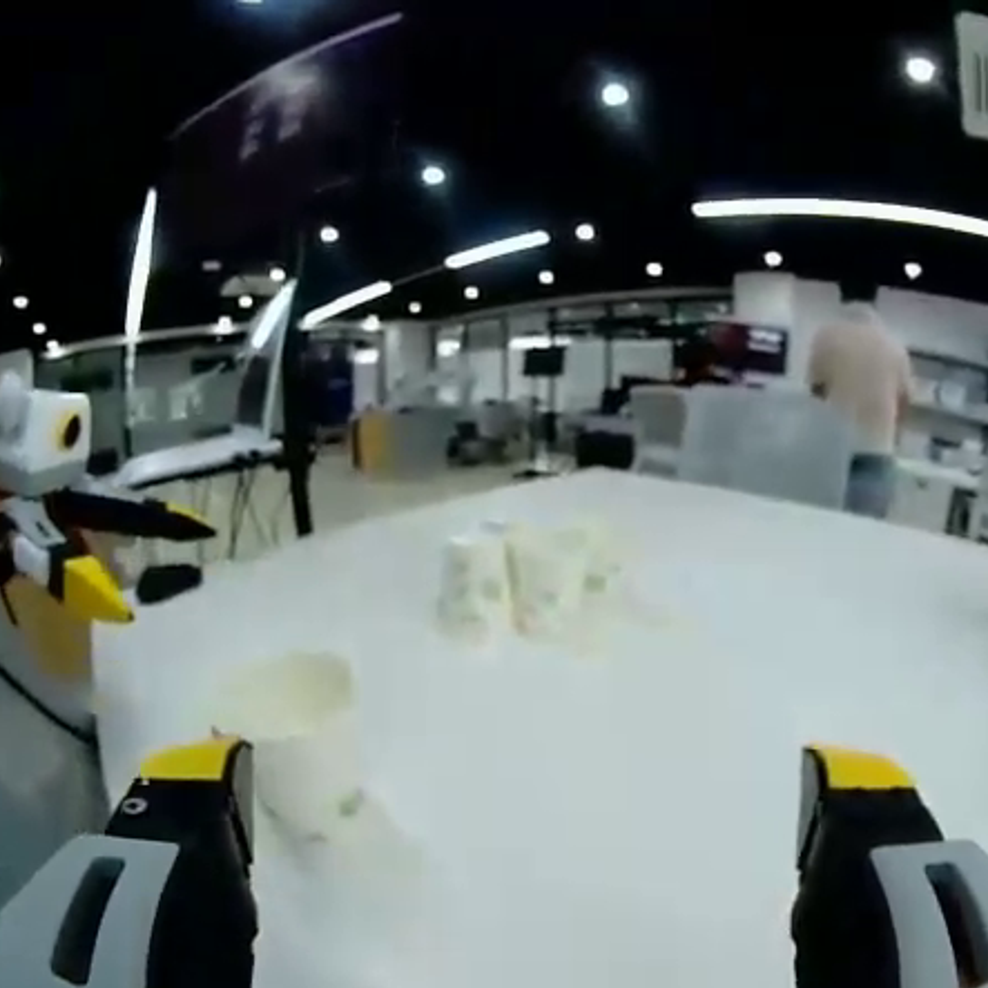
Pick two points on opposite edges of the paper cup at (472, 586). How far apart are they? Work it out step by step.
Actual span ~ 6.1 cm
Opposite edges: (440, 586), (509, 586)
Span in the image = 509 - 440 = 69 px
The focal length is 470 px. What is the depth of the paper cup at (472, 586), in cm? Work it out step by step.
Depth = focal length * actual span / span in the image = 470 * 6.1 / 69 = 41.6 cm
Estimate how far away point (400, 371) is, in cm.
570.1
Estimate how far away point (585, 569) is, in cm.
41.7
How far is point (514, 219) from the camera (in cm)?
384.5
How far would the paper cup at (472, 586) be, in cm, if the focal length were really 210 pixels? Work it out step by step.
Depth = focal length * actual span / span in the image = 210 * 6.1 / 69 = 18.6 cm
